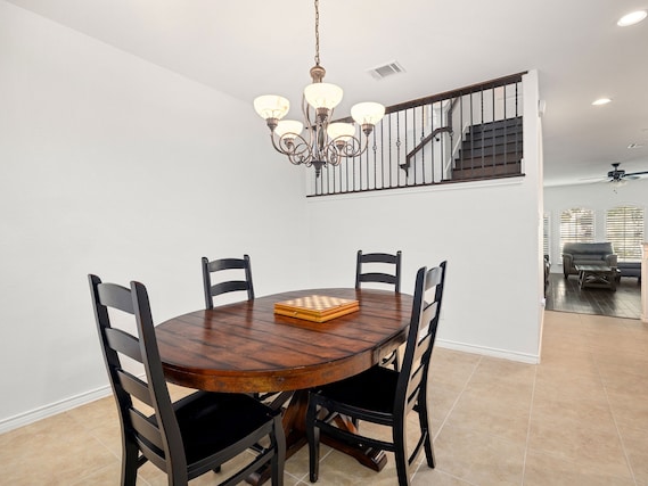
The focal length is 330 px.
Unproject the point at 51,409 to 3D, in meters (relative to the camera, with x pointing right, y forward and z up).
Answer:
(-1.86, 2.27, -1.13)

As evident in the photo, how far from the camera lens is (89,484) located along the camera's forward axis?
162 centimetres

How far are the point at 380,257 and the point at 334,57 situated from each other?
1728mm

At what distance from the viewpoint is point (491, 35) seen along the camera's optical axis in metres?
2.49

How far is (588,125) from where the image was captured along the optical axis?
4.72m

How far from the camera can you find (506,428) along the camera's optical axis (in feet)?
6.55

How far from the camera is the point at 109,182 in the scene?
2599 millimetres

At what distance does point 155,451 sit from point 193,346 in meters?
0.36

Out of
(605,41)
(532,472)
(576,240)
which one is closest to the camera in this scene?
(532,472)

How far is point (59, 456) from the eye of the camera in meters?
1.84

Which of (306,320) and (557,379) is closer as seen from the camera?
(306,320)

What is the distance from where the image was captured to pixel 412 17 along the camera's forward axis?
229 centimetres

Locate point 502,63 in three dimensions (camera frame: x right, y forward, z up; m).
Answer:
(1.56, 2.88, 1.57)

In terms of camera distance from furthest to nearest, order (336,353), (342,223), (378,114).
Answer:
(342,223), (378,114), (336,353)

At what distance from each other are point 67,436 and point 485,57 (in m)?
4.08

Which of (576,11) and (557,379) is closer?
(576,11)

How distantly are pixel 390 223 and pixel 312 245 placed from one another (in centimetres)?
117

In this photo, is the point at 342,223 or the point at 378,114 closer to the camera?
the point at 378,114

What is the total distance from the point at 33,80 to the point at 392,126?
426 centimetres

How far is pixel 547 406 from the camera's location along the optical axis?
7.31 ft

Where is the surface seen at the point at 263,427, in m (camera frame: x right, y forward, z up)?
(-0.23, 1.26, -0.70)

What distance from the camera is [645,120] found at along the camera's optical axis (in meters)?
4.52

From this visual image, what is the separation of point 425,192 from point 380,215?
576 mm
